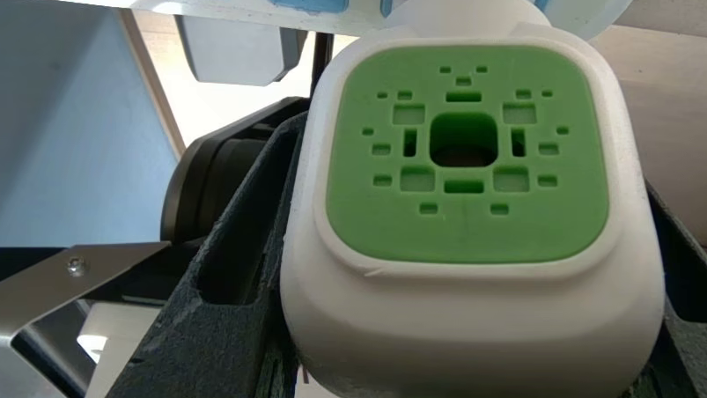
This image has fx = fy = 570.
distance from the point at (164,369) to the point at (70,47) in metres? Round it.
1.20
How far apart are the point at (150,90) and the point at (663,6) in real space, point to point in metres? Round it.
1.37
depth of the point at (150,90)
(in metres) Round it.
1.38
Need depth of the point at (164,369) from the camera. (in metres) Round it.
0.08
How far is the point at (71,186) from the point at (202,178) in metres? Round it.
0.83
